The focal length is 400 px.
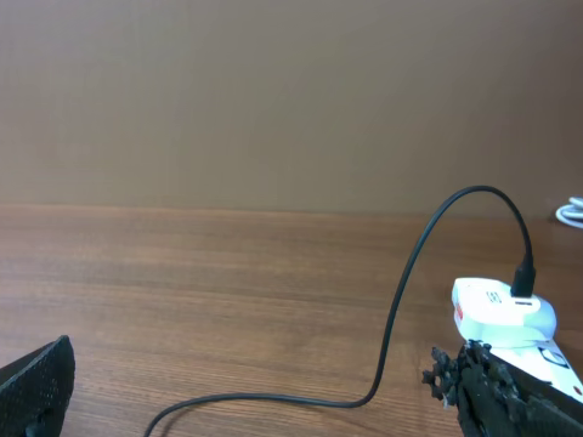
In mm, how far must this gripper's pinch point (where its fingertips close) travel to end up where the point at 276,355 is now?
268

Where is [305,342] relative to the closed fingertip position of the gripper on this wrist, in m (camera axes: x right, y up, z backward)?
(0.019, -0.080, -0.268)

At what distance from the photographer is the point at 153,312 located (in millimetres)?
404

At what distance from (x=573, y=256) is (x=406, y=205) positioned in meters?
0.212

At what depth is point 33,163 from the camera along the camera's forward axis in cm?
65.2

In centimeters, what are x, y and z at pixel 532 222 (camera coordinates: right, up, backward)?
(34.0, -0.6, -57.8)

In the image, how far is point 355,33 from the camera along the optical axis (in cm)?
51.2

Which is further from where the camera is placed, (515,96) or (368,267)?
(515,96)

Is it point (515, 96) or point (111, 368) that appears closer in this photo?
point (111, 368)

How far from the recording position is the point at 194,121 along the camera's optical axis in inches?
23.12

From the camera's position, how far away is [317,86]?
0.546 metres

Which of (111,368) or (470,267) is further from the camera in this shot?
(470,267)

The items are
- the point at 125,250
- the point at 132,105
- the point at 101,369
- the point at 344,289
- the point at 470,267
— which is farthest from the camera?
the point at 132,105

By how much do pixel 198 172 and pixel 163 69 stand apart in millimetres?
162

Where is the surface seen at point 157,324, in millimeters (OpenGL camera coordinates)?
(-135, -106, -386)

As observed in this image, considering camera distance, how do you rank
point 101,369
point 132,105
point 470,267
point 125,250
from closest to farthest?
point 101,369
point 470,267
point 125,250
point 132,105

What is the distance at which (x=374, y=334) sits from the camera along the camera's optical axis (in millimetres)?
373

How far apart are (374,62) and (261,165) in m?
0.215

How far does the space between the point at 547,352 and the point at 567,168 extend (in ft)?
1.151

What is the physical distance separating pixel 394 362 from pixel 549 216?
0.398 metres

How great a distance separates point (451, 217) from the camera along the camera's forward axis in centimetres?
59.9

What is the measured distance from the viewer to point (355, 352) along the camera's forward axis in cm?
35.2

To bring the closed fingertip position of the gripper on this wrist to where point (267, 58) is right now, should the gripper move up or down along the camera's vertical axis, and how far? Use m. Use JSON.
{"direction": "up", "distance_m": 0.253}

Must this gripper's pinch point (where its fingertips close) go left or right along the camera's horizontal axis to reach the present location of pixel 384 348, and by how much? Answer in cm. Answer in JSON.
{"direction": "right", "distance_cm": 8.8}

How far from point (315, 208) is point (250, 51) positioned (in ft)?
0.819

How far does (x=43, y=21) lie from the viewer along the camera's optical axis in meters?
0.545

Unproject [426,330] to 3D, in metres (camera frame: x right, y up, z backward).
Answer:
(0.126, -0.105, -0.377)
